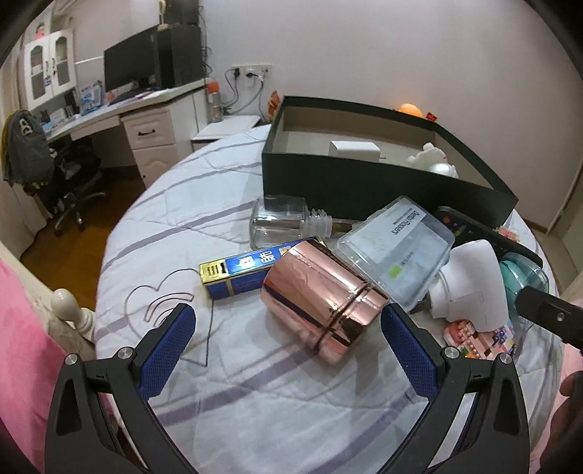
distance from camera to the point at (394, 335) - 8.8 cm
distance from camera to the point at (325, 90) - 110.3 cm
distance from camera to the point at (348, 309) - 8.9 cm
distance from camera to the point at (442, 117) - 105.2 cm
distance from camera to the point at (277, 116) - 23.4 cm
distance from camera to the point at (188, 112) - 93.4 cm
